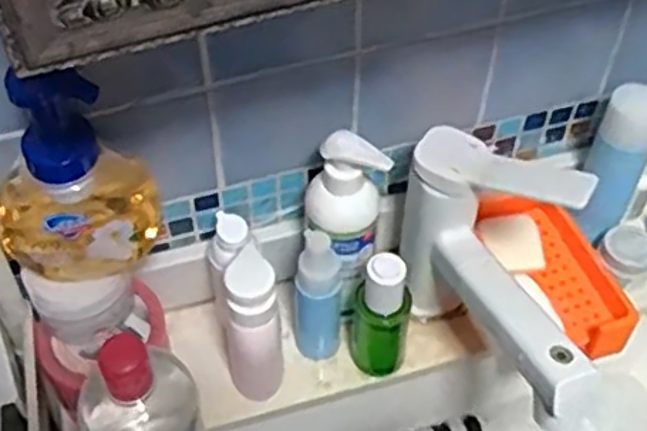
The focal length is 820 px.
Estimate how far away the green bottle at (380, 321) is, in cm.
57.7
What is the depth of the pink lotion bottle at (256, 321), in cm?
56.6
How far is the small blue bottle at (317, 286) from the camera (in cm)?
59.2
